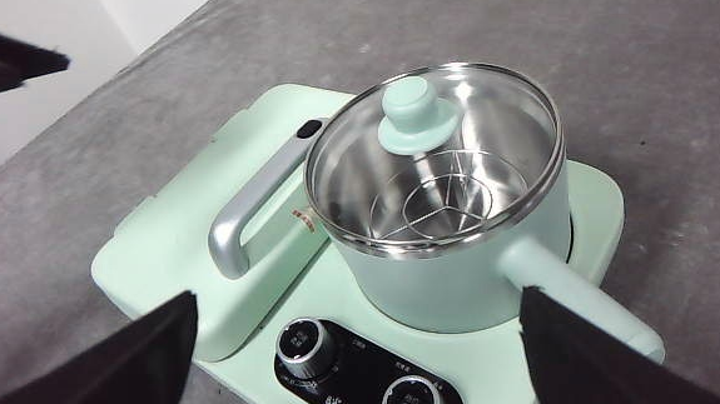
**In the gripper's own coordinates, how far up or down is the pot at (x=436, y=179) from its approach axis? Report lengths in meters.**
0.065 down

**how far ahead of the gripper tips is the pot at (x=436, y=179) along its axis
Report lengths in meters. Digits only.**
0.236

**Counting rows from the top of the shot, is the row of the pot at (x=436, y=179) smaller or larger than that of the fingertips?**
smaller

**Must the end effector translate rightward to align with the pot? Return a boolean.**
true

